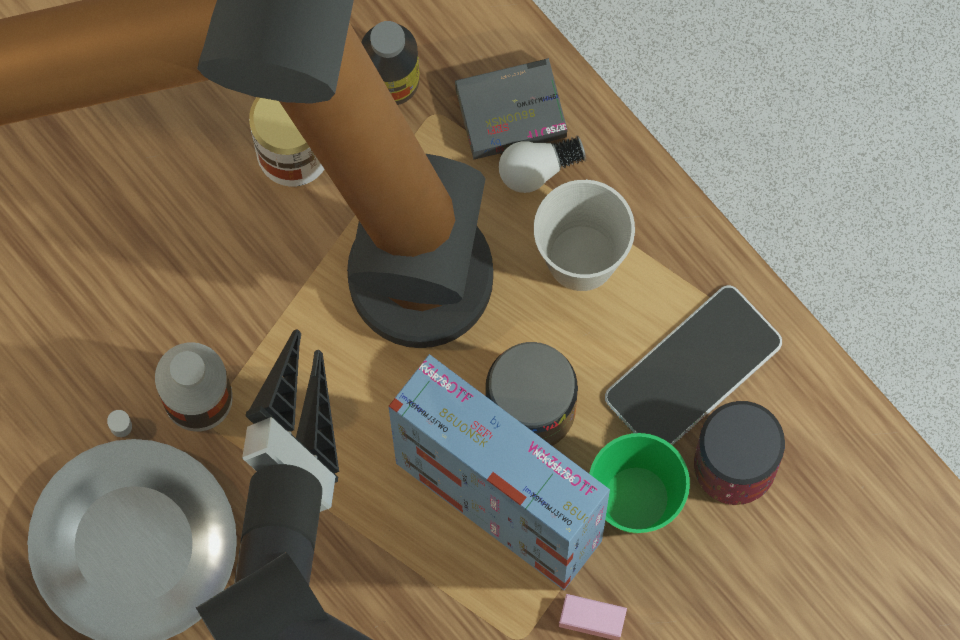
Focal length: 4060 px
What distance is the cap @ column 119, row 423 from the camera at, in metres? It's about 3.60 meters away.
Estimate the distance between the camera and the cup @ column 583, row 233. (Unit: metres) About 3.65 meters from the camera.
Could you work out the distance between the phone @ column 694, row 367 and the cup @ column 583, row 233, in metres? Roughly 0.16 meters.
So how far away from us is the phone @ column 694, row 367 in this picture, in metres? Close to 3.62 meters.
